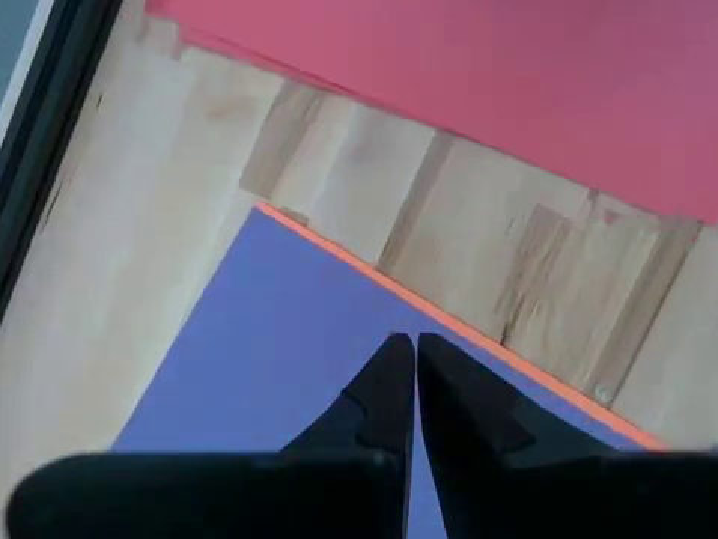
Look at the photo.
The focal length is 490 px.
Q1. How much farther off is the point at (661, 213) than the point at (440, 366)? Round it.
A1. approximately 17 cm

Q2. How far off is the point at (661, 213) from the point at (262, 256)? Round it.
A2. approximately 22 cm

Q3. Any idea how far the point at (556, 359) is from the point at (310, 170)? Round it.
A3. approximately 17 cm

